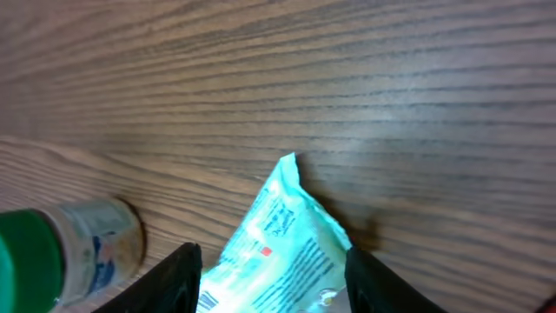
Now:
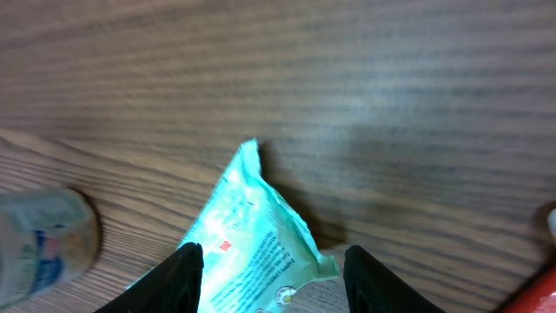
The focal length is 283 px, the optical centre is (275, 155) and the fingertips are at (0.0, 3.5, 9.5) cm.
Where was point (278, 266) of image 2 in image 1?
[319, 270]
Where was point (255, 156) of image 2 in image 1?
[294, 168]
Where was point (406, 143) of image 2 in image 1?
[436, 154]
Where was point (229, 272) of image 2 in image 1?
[270, 276]
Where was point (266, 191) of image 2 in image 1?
[305, 200]
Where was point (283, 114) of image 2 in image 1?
[317, 128]
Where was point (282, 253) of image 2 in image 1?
[322, 257]
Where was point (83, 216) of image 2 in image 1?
[130, 224]
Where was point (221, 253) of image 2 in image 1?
[262, 258]
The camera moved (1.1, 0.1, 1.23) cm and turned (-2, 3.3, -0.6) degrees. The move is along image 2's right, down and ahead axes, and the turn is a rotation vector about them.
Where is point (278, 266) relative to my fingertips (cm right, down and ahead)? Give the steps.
Match in image 1: (319, 270)
Lens distortion: small
Without the rotation = (319, 270) rotated by (2, -3.3, 0.6) degrees = (301, 258)
Shift in x = 301 - 278 = 23 px
Pixels from centre = 301 - 275 = 26 px
Depth = (focal length · move right - pixels from centre · move ahead) / shift = (283 · 1.1 - 26 · 1.23) / 23 = (311.3 - 31.98) / 23 = 279.32 / 23 = 12.1 cm
Right of the camera = (x - centre x) · depth / focal length = (278 - 275) · 12.1 / 283 = 0.1 cm
Down from the camera = (y - centre y) · depth / focal length = (266 - 155) · 12.1 / 283 = 4.7 cm
From the fingertips = (right, down, depth) - fingertips = (0.1, 4.7, 12.1) - (0.0, 3.5, 9.5) = (0.1, 1.2, 2.6) cm
Would closing now pinch that exact spot? no
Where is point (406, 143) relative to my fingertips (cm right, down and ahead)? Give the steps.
Match in image 1: (436, 154)
Lens distortion: small
Without the rotation = (436, 154) rotated by (2, -3.3, 0.6) degrees = (415, 146)
Shift in x = 415 - 406 = 9 px, too small to triangulate
Estimated depth ≈ 13.9 cm
Right of the camera = (x - centre x) · depth / focal length = (406 - 275) · 13.9 / 283 = 6.4 cm
Down from the camera = (y - centre y) · depth / focal length = (143 - 155) · 13.9 / 283 = -0.6 cm
From the fingertips = (right, down, depth) - fingertips = (6.4, -0.6, 13.9) - (0.0, 3.5, 9.5) = (6.4, -4.1, 4.4) cm
Would closing now pinch that exact spot? no
